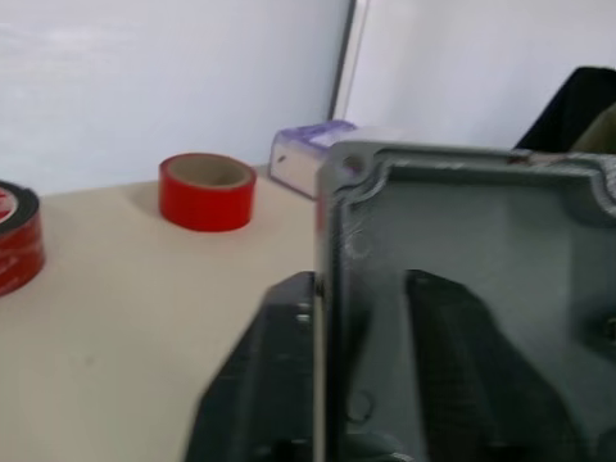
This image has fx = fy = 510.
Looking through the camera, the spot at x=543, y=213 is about 11 cm away.
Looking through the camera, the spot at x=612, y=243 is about 12 cm away.
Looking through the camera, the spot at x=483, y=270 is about 11 cm away.
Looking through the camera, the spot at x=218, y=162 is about 52 cm away.
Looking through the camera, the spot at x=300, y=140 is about 58 cm away.
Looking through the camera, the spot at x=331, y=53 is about 92 cm away.
